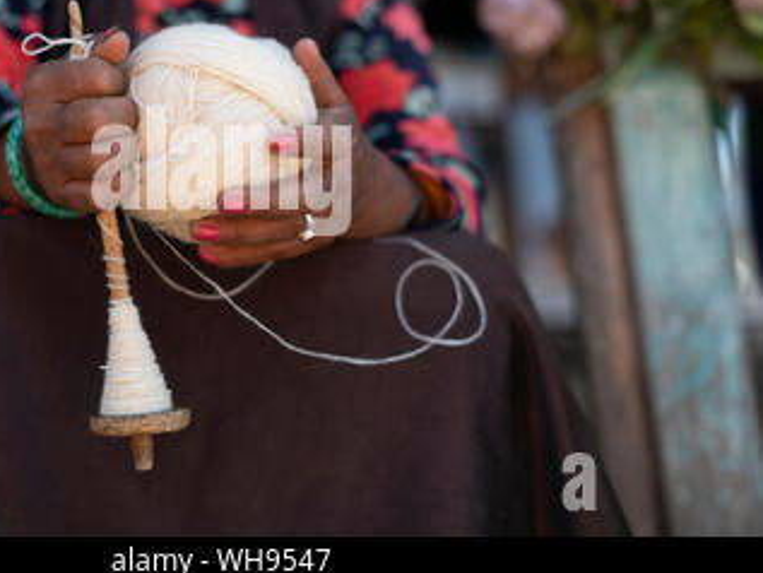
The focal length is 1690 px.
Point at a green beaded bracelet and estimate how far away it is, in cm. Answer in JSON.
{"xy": [25, 181], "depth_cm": 104.9}
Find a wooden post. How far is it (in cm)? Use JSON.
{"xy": [607, 302], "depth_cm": 146.6}
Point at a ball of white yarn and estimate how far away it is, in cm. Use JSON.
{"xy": [210, 119], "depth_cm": 100.8}
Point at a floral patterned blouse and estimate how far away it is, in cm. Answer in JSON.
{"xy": [160, 1], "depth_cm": 139.3}
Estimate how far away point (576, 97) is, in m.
1.513
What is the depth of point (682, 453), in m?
1.389
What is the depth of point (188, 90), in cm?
100.6
